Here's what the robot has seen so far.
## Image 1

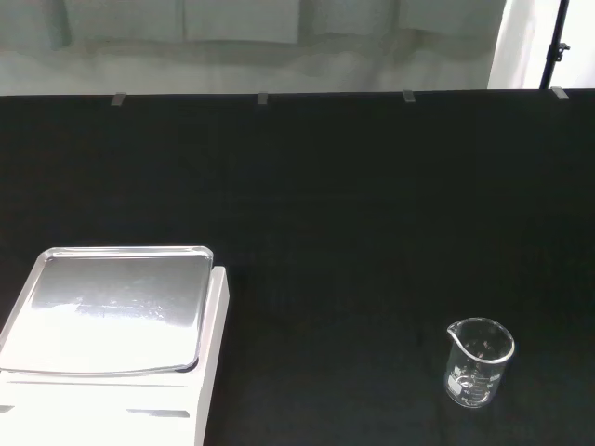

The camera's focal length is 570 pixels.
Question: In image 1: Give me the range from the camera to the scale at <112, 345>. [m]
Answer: 0.536 meters

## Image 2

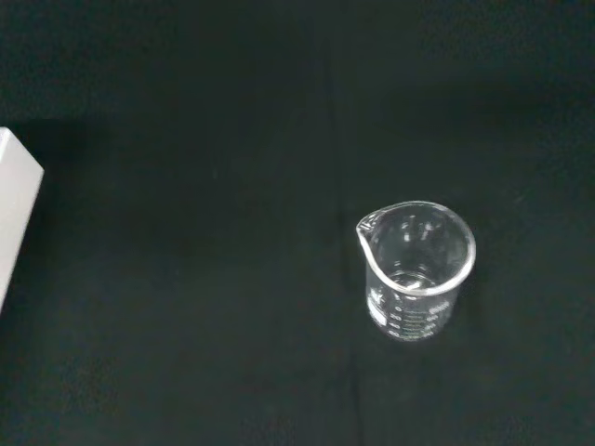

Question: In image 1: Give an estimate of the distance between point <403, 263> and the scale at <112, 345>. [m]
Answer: 0.361 meters

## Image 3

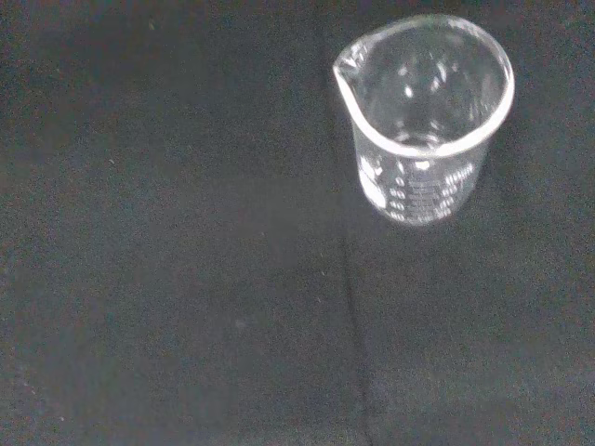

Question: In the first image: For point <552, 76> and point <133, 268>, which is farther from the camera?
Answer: Point <552, 76>

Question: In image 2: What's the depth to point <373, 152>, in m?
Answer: 0.412 meters

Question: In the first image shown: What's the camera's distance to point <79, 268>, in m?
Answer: 0.611 meters

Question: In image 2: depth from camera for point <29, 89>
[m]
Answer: 0.477 meters

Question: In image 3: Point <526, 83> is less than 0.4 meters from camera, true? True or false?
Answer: True

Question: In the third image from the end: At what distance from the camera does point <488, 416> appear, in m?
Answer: 0.556 meters

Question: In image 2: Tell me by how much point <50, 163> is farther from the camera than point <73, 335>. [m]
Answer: 0.075 meters

